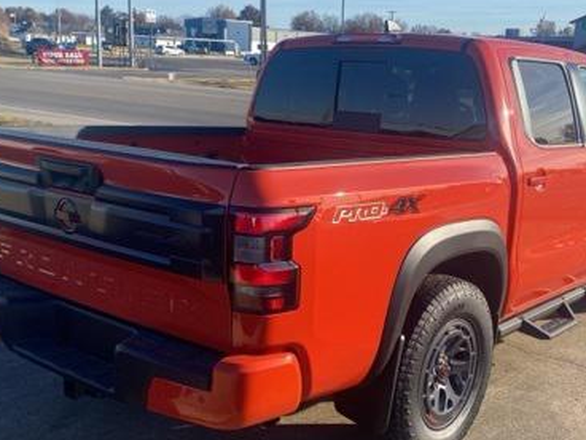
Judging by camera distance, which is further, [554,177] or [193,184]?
[554,177]

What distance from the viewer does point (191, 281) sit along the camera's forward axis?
2.88m

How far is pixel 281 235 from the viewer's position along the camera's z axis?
2740 mm

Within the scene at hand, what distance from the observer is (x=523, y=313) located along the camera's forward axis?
435 cm

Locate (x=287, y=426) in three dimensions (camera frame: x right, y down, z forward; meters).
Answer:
(-0.03, 1.07, 4.09)

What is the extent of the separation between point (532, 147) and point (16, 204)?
257 cm

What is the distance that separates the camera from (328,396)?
318 cm

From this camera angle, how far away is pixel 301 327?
2857 millimetres

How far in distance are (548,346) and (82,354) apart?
3220 mm

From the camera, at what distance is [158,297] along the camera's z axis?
3046 mm

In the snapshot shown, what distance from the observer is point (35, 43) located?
8031 centimetres

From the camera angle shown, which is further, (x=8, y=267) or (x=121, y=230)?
(x=8, y=267)

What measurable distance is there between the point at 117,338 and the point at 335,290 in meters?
0.95

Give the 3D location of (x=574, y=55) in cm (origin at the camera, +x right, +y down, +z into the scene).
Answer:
(181, -106, 506)

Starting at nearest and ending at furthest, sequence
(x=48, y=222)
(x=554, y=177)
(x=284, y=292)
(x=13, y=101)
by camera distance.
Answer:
(x=284, y=292) → (x=48, y=222) → (x=554, y=177) → (x=13, y=101)

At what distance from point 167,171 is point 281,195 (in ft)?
1.53

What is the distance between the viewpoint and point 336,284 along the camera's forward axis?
2944 millimetres

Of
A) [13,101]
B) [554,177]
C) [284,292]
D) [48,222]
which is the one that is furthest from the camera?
[13,101]

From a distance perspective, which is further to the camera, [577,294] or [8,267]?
[577,294]

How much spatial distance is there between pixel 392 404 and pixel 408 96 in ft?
5.67

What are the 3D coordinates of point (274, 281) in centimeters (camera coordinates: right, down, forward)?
(-6, 21, 274)

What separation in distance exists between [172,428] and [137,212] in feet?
4.87

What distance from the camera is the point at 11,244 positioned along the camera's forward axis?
3.85 metres
